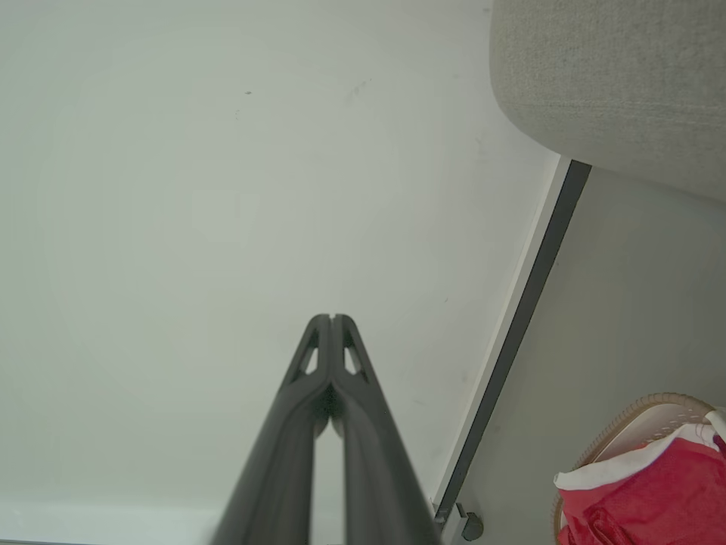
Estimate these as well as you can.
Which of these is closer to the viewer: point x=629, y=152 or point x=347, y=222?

point x=629, y=152

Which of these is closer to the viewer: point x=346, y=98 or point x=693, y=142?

point x=693, y=142

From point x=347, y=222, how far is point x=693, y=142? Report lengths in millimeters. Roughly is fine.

517 mm

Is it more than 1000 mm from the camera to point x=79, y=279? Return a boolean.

false

